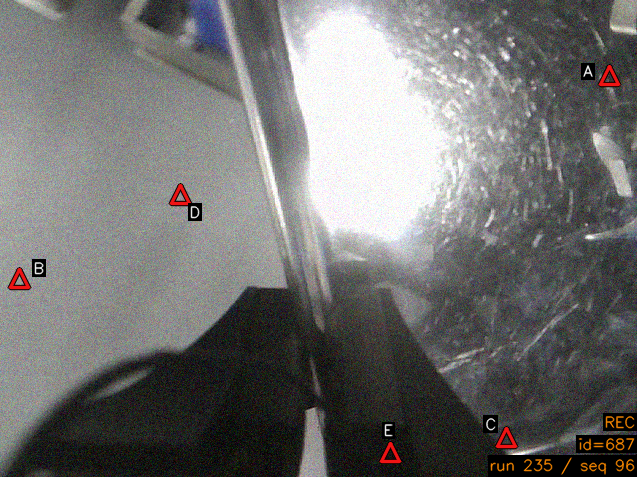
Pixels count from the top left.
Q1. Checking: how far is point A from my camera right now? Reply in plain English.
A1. Measured from the camera, point A is 0.164 meters away.

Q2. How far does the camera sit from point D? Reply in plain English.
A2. The photo places point D at a depth of 1.113 meters.

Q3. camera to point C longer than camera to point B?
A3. No.

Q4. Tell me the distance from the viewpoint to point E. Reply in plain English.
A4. From the lens, point E is about 0.071 meters away.

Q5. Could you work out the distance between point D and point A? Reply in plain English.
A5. The distance separating point D and point A is roughly 1.023 meters.

